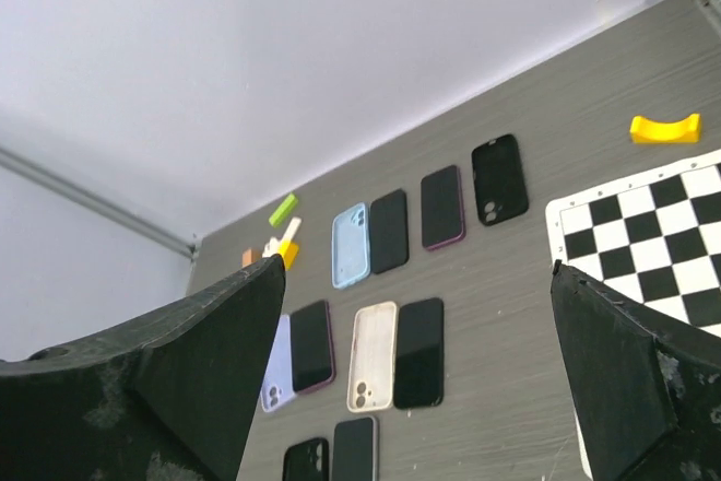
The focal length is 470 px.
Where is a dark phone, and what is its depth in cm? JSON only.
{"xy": [500, 190], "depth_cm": 69.1}
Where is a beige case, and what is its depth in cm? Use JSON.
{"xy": [375, 319], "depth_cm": 70.6}
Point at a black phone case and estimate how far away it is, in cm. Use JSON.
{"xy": [388, 208], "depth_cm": 81.0}
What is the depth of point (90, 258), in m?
0.98
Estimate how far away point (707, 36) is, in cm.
63.6
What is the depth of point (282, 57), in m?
0.79
